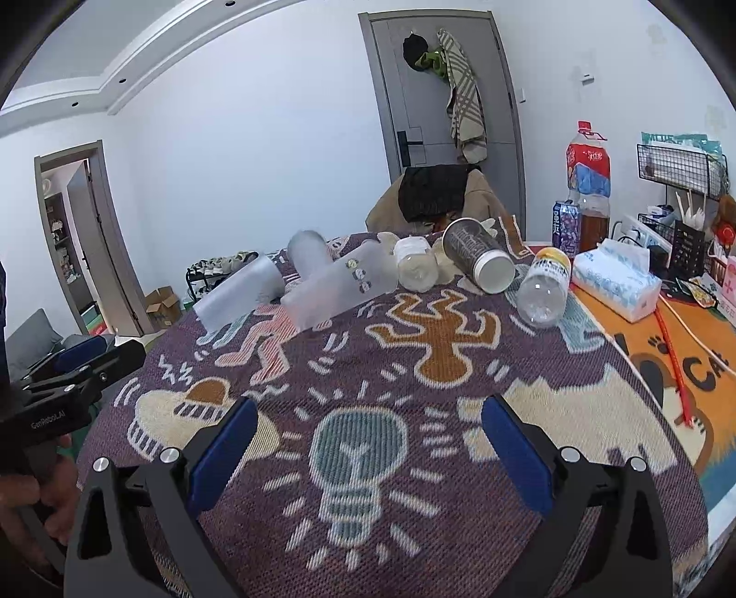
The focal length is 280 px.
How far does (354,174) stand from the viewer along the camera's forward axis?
1.651m

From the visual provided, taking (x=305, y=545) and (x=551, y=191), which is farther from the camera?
(x=551, y=191)

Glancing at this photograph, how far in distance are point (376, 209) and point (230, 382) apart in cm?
100.3

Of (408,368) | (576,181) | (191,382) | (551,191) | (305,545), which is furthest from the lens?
(551,191)

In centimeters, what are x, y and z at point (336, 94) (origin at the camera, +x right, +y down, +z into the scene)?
(-19.8, -139.3, 137.3)

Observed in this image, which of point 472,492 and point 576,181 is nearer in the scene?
point 472,492

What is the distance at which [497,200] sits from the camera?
0.826 metres

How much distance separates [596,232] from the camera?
425mm

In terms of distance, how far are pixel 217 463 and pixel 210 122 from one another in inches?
90.90

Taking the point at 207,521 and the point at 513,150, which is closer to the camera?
the point at 207,521

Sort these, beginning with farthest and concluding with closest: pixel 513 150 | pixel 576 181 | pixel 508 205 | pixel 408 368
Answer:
pixel 508 205, pixel 513 150, pixel 576 181, pixel 408 368

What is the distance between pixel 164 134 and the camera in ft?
4.882

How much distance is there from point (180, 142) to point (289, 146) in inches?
38.93

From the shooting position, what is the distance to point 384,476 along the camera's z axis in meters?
0.184

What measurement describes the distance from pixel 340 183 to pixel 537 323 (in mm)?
1691

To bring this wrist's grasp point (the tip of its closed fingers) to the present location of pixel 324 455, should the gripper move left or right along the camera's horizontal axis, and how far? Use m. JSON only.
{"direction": "left", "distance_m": 0.037}

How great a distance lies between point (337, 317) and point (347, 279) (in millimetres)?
58

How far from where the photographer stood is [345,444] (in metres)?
0.215

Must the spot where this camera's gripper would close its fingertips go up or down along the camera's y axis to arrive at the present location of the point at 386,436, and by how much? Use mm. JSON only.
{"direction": "down", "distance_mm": 62}

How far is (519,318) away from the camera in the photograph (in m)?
0.320

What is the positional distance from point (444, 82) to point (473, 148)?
0.499 metres

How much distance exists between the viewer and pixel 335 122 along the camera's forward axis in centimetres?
147.9

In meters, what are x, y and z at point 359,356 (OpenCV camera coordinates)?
(-0.010, 0.045, 0.309)

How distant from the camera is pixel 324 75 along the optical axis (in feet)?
4.267

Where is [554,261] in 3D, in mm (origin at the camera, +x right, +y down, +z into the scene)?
(242, -71, 303)

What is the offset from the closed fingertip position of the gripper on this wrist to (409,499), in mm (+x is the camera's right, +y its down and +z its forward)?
(27, 90, 35)

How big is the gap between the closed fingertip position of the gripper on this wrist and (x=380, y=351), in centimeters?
18.4
